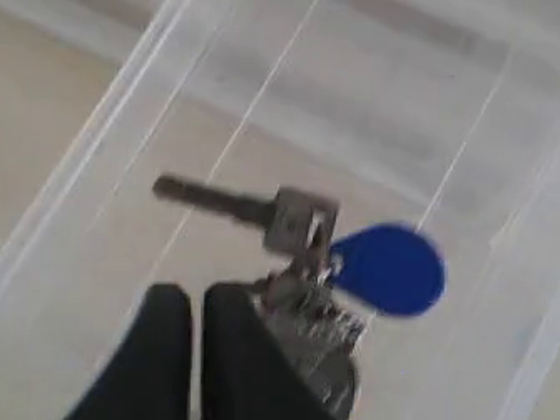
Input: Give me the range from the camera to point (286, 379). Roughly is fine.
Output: about 0.09 meters
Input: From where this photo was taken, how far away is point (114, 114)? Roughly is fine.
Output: about 0.42 meters
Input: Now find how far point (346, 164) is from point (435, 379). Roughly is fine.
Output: about 0.11 meters
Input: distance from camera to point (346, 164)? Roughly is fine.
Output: about 0.44 meters
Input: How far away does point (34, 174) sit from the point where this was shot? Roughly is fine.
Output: about 0.40 meters
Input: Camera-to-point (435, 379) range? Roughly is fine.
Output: about 0.40 meters
